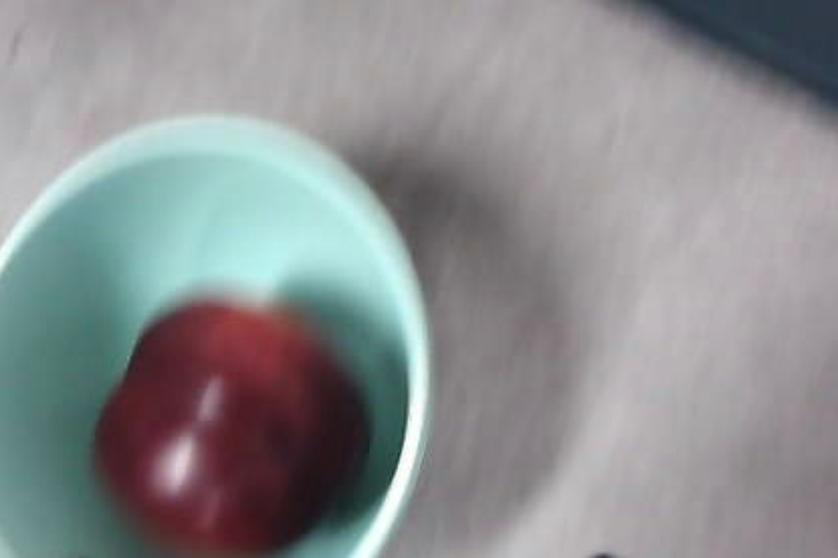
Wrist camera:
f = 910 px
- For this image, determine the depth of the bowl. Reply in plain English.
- Roughly 225 millimetres from the viewpoint.
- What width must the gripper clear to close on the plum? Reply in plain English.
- About 55 millimetres across.
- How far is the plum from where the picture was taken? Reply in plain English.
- Around 198 millimetres.
